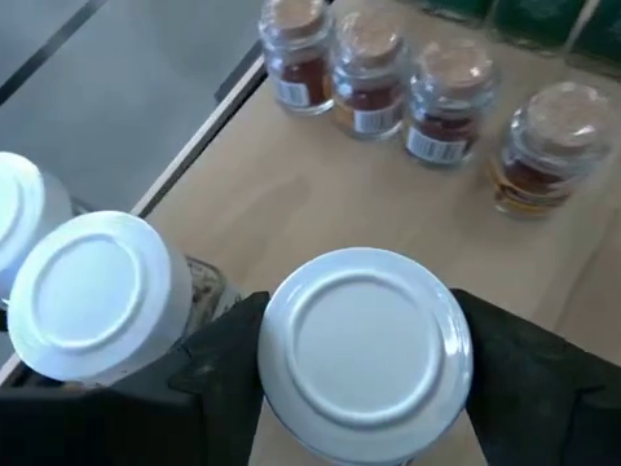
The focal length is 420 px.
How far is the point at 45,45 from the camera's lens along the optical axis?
5.397 feet

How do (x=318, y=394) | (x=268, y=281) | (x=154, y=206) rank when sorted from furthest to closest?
(x=154, y=206)
(x=268, y=281)
(x=318, y=394)

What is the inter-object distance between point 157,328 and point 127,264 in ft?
0.062

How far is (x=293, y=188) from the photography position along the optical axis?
0.234 meters

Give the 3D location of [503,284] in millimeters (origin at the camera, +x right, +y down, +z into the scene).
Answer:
(93, 25, 199)

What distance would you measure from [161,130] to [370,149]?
1.312 meters

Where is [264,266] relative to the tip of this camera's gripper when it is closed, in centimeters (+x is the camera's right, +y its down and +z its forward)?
(-3.5, -0.3, 10.9)

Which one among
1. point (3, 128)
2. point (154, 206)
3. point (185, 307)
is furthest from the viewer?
point (3, 128)

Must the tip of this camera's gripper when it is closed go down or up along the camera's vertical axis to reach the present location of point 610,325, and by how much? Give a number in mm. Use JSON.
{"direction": "down", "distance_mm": 31}

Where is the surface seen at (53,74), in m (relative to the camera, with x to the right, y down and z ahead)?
(-0.964, -0.594, 1.575)

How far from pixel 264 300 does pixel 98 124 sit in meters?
1.575

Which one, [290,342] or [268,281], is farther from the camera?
[268,281]

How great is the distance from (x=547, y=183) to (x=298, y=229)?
119mm

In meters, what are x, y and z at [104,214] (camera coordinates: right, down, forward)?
(-0.057, -0.005, 0.115)

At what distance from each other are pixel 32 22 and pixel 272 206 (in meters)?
2.032

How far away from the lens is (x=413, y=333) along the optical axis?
0.082m

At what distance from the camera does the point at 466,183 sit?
0.724 feet

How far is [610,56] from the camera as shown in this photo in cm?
22.8

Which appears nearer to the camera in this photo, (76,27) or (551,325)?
(551,325)

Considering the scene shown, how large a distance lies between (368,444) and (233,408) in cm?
2.6

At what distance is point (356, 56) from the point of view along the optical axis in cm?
18.9

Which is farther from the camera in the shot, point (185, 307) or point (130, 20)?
point (130, 20)

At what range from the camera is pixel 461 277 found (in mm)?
203

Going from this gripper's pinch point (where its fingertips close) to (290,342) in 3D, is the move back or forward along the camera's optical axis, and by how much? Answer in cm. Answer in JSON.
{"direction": "back", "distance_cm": 2.6}

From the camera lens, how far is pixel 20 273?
110mm

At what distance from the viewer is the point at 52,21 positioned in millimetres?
1694

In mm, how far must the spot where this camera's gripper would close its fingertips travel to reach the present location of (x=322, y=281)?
26
